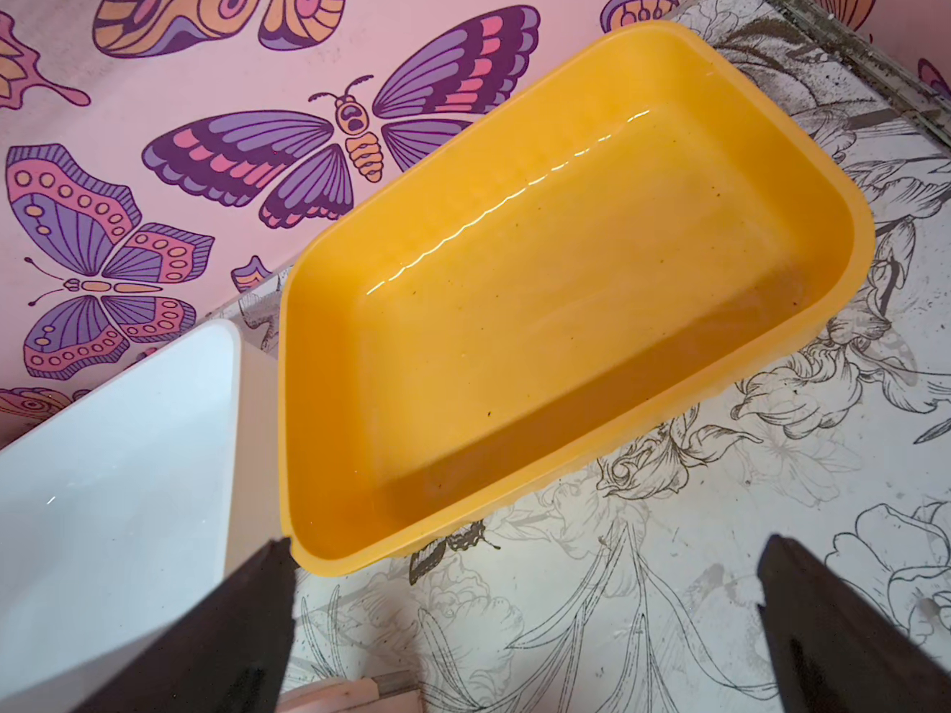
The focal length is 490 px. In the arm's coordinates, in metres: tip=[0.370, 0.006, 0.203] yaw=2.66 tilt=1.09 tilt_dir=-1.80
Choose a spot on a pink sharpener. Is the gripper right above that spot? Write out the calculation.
Pink sharpener: at (332, 705)
Spot straight below the gripper: (693, 608)
Error right in the image: about -0.159 m
Error up in the image: about -0.039 m
Image right, in the arm's axes = (cos(yaw), sin(yaw)) = (cos(2.66), sin(2.66)) = (-0.886, 0.463)
Image up, in the arm's axes = (-sin(yaw), cos(yaw)) = (-0.463, -0.886)
Move = error right * image right + error up * image up = -0.159 * (-0.886, 0.463) + (-0.039) * (-0.463, -0.886) = (0.159, -0.039) m
Goal = tip + move = (0.370, 0.006) + (0.159, -0.039) = (0.529, -0.033) m
Distance to move = sqrt(0.159^2 + (-0.039)^2) = 0.164 m
Lined up (within 0.02 m)? 0.164 >= 0.02, so no
